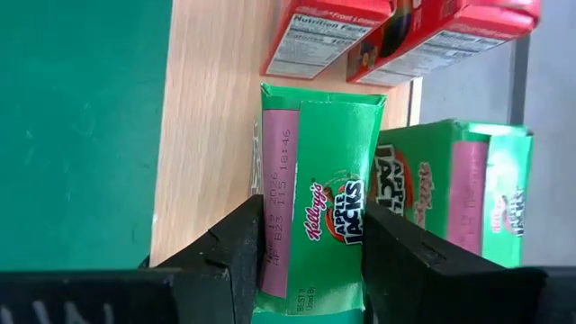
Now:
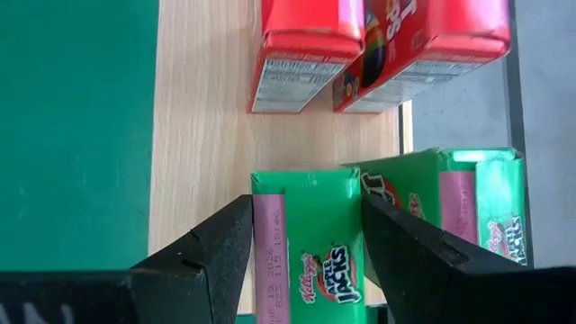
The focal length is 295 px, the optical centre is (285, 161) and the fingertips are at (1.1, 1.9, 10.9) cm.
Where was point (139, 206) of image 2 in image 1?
[145, 159]
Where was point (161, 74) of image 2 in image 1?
[176, 25]
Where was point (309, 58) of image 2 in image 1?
[338, 16]
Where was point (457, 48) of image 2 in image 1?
[486, 20]
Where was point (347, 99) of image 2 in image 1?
[363, 69]
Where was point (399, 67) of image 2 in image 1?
[422, 37]
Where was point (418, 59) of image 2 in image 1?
[444, 30]
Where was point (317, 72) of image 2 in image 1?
[341, 34]
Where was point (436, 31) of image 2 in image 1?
[468, 0]
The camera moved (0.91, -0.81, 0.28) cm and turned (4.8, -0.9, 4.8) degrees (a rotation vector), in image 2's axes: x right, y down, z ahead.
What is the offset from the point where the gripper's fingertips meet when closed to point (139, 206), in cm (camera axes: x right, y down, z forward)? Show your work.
In image 1: (145, 159)
Lens distortion: small
Corrected for the turn = (145, 159) rotated by (-4.8, 0.9, -4.8) degrees = (151, 195)
Shift in x = 151 - 139 = 12 px
Pixels from centre = 151 - 285 = -134 px
Depth = (focal length · move right - pixels from centre · move ahead) / shift = (295 · 0.91 - (-134) · 0.28) / 12 = (268.45 - (-37.52)) / 12 = 305.97 / 12 = 25.5 cm
Right of the camera = (x - centre x) · depth / focal length = (139 - 285) · 25.5 / 295 = -12.6 cm
Down from the camera = (y - centre y) · depth / focal length = (206 - 161) · 25.5 / 295 = 3.9 cm
Offset = (right, down, depth) - fingertips = (-12.6, 3.9, 25.5) - (1.1, 1.9, 10.9) = (-13.7, 2.0, 14.6) cm
Is that point where the fingertips would close? no
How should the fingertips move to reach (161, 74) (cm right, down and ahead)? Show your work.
In image 1: (176, 25)
Lens distortion: small
Corrected for the turn = (176, 25) rotated by (-4.8, 0.9, -4.8) degrees = (175, 63)
Shift in x = 175 - 161 = 14 px
Pixels from centre = 175 - 285 = -110 px
Depth = (focal length · move right - pixels from centre · move ahead) / shift = (295 · 0.91 - (-110) · 0.28) / 14 = (268.45 - (-30.8)) / 14 = 299.25 / 14 = 21.4 cm
Right of the camera = (x - centre x) · depth / focal length = (161 - 285) · 21.4 / 295 = -9.0 cm
Down from the camera = (y - centre y) · depth / focal length = (74 - 161) · 21.4 / 295 = -6.3 cm
Offset = (right, down, depth) - fingertips = (-9.0, -6.3, 21.4) - (1.1, 1.9, 10.9) = (-10.1, -8.2, 10.5) cm
Is that point where the fingertips would close? no
